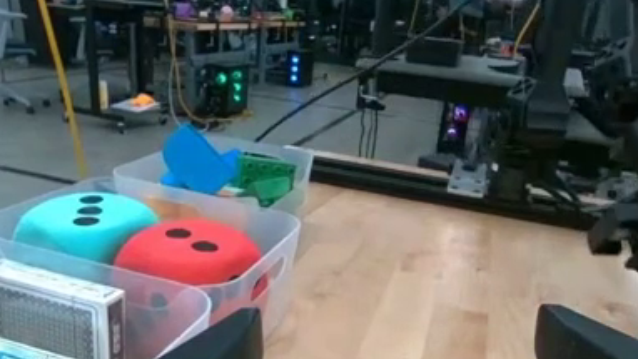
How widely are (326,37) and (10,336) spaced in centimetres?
424.3

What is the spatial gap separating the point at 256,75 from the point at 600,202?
3806 millimetres

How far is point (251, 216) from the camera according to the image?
46.3 cm

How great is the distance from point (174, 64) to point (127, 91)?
56.2cm

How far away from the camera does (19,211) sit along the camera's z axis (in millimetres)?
416

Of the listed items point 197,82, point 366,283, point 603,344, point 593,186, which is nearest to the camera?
point 603,344

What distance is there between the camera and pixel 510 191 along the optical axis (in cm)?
74.6

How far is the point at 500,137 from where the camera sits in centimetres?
72.1

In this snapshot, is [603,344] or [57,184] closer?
[603,344]

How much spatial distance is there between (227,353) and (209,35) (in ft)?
13.439

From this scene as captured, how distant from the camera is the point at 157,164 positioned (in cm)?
58.0

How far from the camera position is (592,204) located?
750mm

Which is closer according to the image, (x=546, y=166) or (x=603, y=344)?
(x=603, y=344)

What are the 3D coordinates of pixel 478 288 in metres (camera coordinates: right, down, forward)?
(0.162, 0.110, 0.533)

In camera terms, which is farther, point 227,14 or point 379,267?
point 227,14

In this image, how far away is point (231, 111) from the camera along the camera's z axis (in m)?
3.836

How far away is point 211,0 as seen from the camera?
12.647 feet

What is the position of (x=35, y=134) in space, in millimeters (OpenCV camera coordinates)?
(-1715, -267, 3394)

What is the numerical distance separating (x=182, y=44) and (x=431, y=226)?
11.040ft

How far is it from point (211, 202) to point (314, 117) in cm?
312.3

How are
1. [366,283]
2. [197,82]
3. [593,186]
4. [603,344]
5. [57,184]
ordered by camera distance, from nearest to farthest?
[603,344]
[366,283]
[593,186]
[57,184]
[197,82]

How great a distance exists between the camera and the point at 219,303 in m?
0.337

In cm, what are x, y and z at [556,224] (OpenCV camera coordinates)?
(32.9, 6.2, 72.7)
